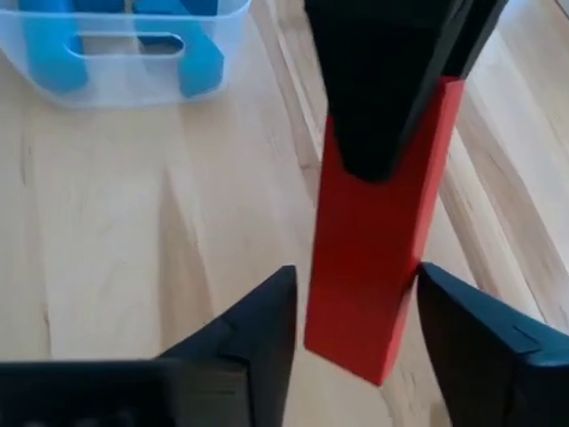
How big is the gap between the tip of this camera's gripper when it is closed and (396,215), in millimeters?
25

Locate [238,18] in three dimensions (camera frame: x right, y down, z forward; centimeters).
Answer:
(-2.5, -11.1, 22.3)

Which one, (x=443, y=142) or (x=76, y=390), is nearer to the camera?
(x=76, y=390)

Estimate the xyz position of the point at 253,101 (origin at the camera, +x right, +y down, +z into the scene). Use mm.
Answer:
(-23, -84, 293)

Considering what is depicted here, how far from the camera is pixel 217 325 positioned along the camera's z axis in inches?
2.83

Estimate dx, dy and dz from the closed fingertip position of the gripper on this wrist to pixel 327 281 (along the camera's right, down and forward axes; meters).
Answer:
(-0.009, 0.001, 0.002)

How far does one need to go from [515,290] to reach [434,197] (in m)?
0.232

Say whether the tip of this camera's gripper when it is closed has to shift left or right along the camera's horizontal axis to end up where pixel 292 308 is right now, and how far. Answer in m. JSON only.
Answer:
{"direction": "left", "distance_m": 0.020}

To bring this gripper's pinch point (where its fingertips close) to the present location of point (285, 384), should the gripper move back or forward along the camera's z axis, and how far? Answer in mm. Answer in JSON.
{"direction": "back", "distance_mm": 18}

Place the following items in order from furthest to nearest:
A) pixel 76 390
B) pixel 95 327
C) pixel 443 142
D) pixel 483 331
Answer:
pixel 95 327 > pixel 443 142 > pixel 483 331 > pixel 76 390

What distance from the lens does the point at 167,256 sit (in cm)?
24.0

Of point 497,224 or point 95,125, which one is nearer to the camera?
point 95,125

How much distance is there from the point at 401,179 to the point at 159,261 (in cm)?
18.5

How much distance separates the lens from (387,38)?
6.9cm

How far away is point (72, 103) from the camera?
0.870ft

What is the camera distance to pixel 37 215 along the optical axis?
23.7cm

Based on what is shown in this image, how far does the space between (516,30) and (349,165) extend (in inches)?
16.67

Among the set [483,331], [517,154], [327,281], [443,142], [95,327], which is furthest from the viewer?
[517,154]

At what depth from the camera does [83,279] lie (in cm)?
22.8

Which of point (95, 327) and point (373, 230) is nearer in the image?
point (373, 230)

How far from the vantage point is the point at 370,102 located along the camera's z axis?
0.258ft

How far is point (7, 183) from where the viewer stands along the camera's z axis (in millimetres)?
240

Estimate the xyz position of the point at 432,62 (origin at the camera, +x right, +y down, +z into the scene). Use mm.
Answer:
(27, -28, 68)

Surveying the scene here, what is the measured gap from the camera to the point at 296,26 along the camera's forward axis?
0.330 meters

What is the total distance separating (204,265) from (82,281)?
0.218 ft

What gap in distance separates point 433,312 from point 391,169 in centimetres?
3.5

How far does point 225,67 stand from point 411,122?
21.5 cm
